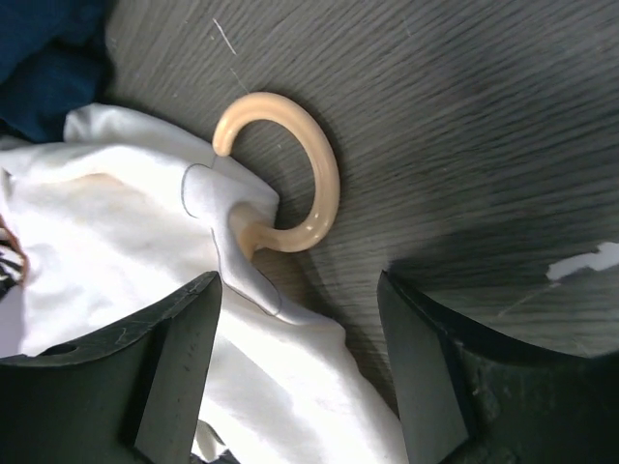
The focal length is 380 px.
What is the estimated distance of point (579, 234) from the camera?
0.321 feet

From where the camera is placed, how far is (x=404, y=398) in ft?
0.37

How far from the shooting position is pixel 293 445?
0.660 feet

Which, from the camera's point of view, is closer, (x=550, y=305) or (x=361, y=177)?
(x=550, y=305)

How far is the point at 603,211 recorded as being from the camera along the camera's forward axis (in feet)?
0.30

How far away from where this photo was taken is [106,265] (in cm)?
22.7

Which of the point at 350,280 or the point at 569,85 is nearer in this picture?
the point at 569,85

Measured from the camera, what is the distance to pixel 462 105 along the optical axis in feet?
0.34

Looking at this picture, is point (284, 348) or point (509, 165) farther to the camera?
point (284, 348)

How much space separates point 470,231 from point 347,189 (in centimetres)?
4.7

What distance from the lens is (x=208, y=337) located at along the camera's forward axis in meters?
0.13

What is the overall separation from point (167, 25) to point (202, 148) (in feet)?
0.19

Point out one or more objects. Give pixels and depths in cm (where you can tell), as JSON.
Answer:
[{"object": "hanger", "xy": [328, 186]}, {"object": "crumpled heap mid-table", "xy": [145, 220], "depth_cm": 19.5}]

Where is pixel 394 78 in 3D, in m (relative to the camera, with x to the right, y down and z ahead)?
(0.027, -0.047, 0.114)

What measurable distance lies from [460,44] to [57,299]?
349mm

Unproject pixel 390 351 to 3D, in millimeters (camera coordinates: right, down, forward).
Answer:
(30, 40, 132)

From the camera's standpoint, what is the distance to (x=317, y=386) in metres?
0.17

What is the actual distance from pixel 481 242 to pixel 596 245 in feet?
0.10
